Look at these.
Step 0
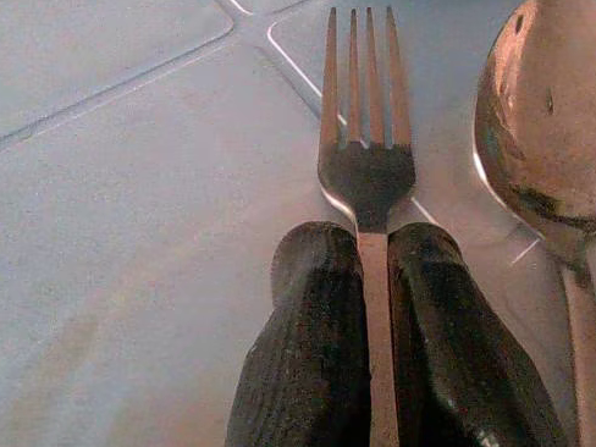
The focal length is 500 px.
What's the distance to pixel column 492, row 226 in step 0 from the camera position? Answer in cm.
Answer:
11.0 centimeters
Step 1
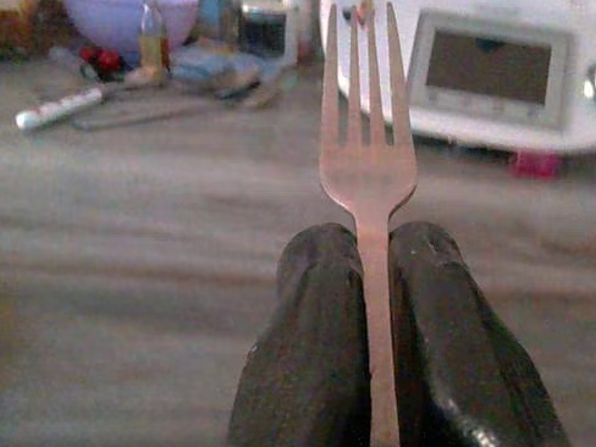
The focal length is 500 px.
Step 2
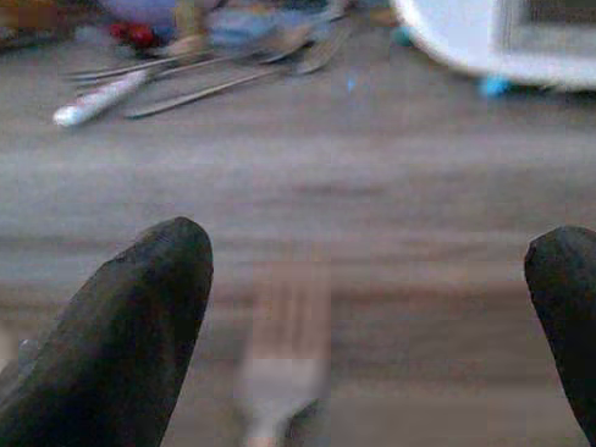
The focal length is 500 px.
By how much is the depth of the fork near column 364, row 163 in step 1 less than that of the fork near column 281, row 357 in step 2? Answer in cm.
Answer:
3.1 centimeters
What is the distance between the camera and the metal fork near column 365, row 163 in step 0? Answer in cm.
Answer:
12.1 centimeters
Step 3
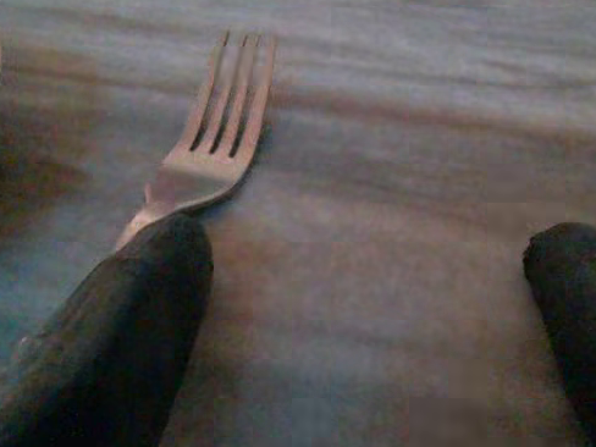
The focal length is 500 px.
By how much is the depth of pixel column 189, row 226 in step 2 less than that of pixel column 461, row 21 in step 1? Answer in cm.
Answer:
28.2 centimeters
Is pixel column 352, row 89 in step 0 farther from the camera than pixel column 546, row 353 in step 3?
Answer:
Yes
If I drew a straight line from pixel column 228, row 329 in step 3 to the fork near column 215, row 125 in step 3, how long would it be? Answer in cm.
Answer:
6.1 centimeters
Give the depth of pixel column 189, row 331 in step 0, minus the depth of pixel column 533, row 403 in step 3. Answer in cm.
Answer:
2.1 centimeters
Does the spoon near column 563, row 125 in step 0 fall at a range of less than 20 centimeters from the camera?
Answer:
Yes
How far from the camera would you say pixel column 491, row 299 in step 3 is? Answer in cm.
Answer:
9.4 centimeters
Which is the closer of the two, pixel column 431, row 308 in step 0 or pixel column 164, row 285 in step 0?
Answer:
Pixel column 431, row 308 in step 0
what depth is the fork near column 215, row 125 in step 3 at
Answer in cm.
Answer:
13.4 centimeters
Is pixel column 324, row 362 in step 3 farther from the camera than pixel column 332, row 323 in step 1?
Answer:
Yes
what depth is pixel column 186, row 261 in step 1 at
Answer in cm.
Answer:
23.2 centimeters
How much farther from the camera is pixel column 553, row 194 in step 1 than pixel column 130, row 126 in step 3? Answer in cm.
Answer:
19.1 centimeters
